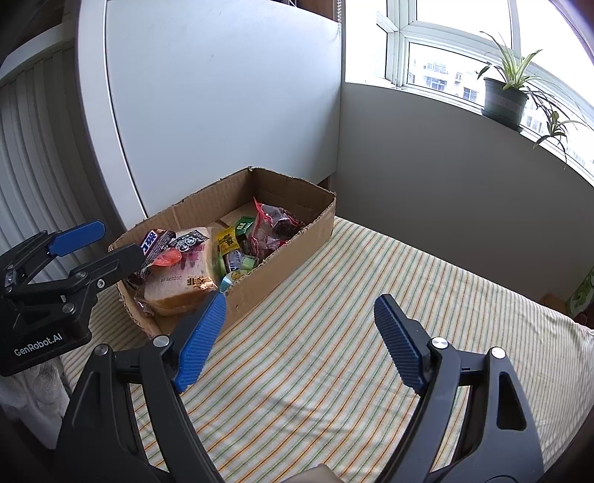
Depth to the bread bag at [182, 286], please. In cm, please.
19.2
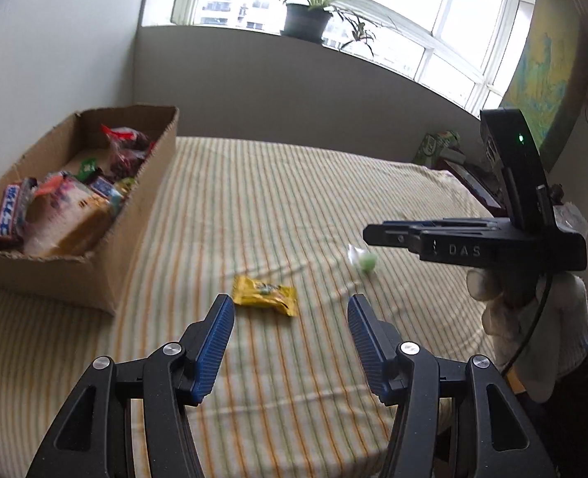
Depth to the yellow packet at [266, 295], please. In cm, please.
17.5
